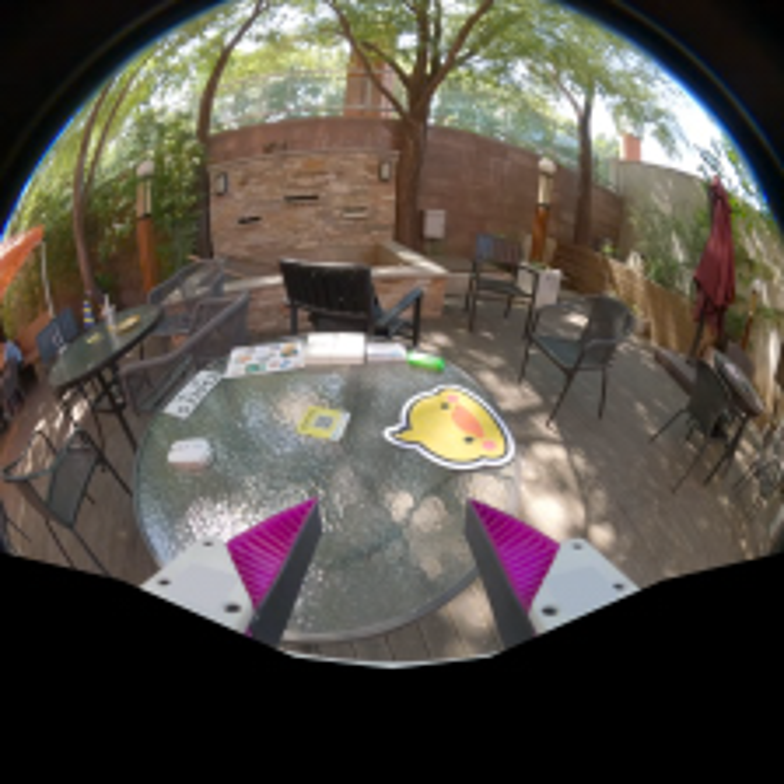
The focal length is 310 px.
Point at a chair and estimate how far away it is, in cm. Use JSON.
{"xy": [351, 302], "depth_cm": 123.0}
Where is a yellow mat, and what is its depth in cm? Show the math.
Position in the image: (453, 428)
Edge pixels: (405, 404), (513, 454)
Span in pixels = √((513 - 405)² + (454 - 404)²) = 119 px
True span ≈ 24.1 cm
Depth = focal length × true span / span in pixels = 310 × 24.1 / 119 = 62.8 cm
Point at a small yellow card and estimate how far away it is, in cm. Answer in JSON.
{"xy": [320, 421], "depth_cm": 58.5}
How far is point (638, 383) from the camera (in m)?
2.18
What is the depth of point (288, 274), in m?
1.26
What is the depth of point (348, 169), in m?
3.30
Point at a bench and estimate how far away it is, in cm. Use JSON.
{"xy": [204, 348], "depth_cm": 88.1}
